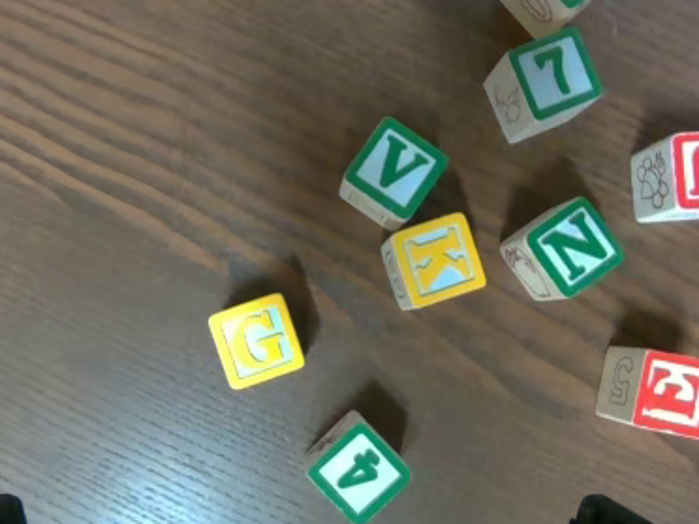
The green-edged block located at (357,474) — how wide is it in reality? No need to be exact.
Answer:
Around 0.03 meters, I'd say.
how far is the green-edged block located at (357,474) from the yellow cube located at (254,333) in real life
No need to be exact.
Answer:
The distance is about 0.07 meters.
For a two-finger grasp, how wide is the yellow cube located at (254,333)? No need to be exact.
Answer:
Somewhere near 0.03 meters.
